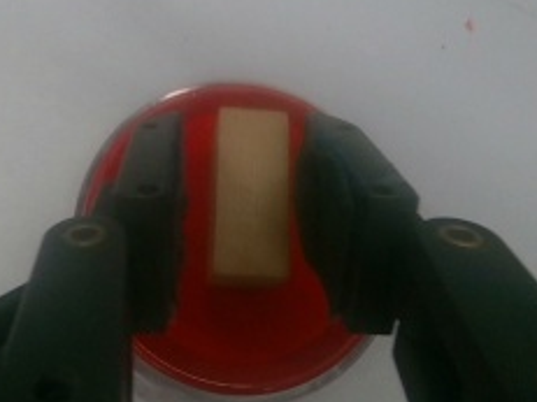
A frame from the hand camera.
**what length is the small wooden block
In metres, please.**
0.032

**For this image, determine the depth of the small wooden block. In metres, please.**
0.093

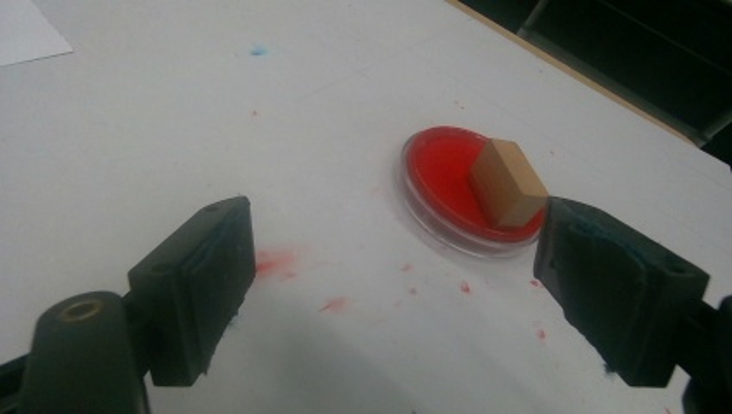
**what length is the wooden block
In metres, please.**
0.039

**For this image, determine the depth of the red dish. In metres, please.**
0.185

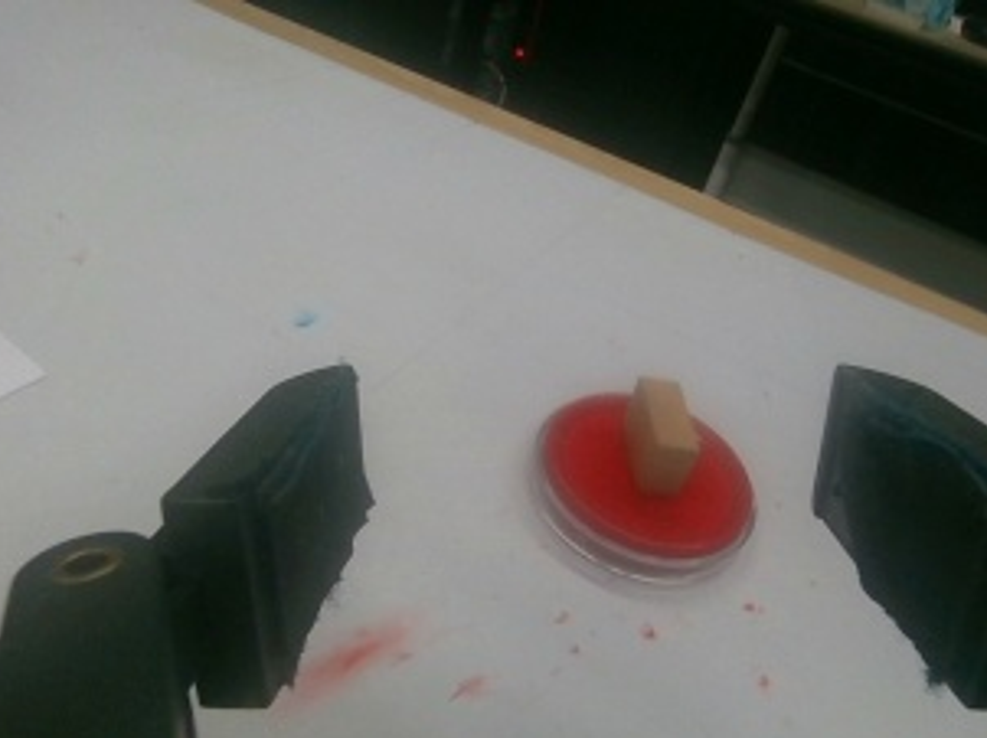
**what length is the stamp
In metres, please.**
0.039

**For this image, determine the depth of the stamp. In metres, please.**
0.227

